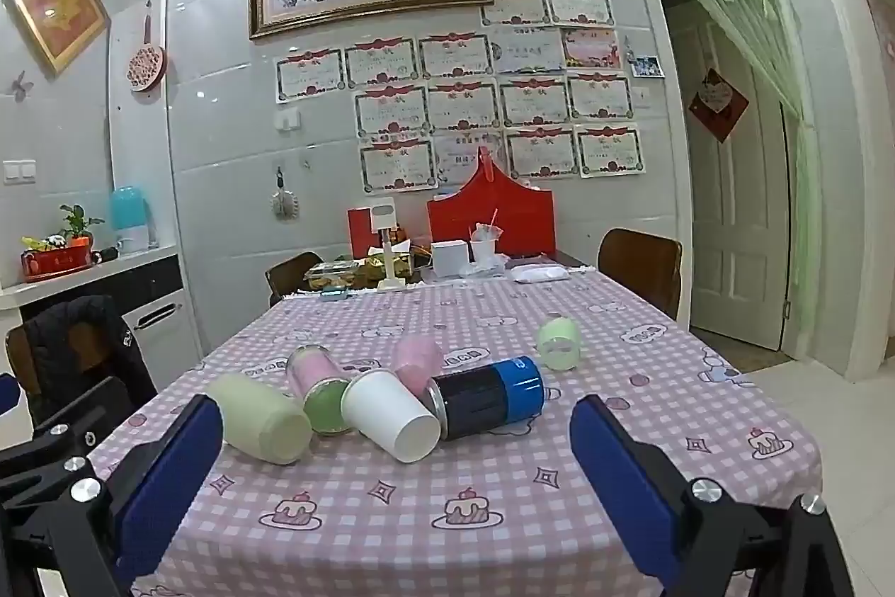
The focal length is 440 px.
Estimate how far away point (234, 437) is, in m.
0.40
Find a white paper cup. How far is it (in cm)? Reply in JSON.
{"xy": [379, 404], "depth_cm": 40.9}
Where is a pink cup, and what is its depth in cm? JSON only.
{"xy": [418, 359], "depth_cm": 51.7}
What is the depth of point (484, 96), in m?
1.51
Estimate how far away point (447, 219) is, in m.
1.43
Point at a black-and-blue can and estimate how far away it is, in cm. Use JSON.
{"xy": [500, 394], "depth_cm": 40.8}
